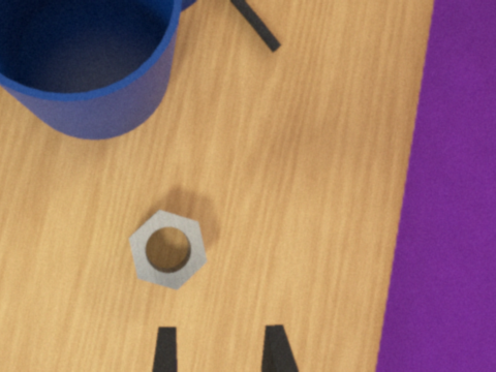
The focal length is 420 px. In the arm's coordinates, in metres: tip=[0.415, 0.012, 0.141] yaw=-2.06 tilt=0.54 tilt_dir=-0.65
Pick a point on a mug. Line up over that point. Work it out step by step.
Mug: at (74, 57)
Where the gripper would land: (188, 287)
Gap right in the image ≈ -0.065 m
Gap up in the image ≈ 0.135 m
Image right, in the arm's axes = (cos(yaw), sin(yaw)) = (cos(-2.06), sin(-2.06)) = (-0.470, -0.883)
Image up, in the arm's axes = (-sin(yaw), cos(yaw)) = (0.883, -0.470)
Move = gap right * image right + gap up * image up = -0.065 * (-0.470, -0.883) + 0.135 * (0.883, -0.470) = (0.150, -0.006) m
Goal = tip + move = (0.415, 0.012) + (0.150, -0.006) = (0.565, 0.006) m
Length of the move = sqrt(0.150^2 + (-0.006)^2) = 0.150 m
Lined up already (within 0.02 m)? 0.150 >= 0.02, so no
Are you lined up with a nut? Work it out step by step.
Nut: at (177, 271)
Where the gripper would land: (188, 287)
Gap right in the image ≈ -0.008 m
Gap up in the image ≈ 0.013 m
Image right, in the arm's axes = (cos(yaw), sin(yaw)) = (cos(-2.06), sin(-2.06)) = (-0.470, -0.883)
Image up, in the arm's axes = (-sin(yaw), cos(yaw)) = (0.883, -0.470)
Move = gap right * image right + gap up * image up = -0.008 * (-0.470, -0.883) + 0.013 * (0.883, -0.470) = (0.015, 0.001) m
Goal = tip + move = (0.415, 0.012) + (0.015, 0.001) = (0.430, 0.013) m
Length of the move = sqrt(0.015^2 + 0.001^2) = 0.015 m
Lined up (within 0.02 m)? 0.015 < 0.02, so yes
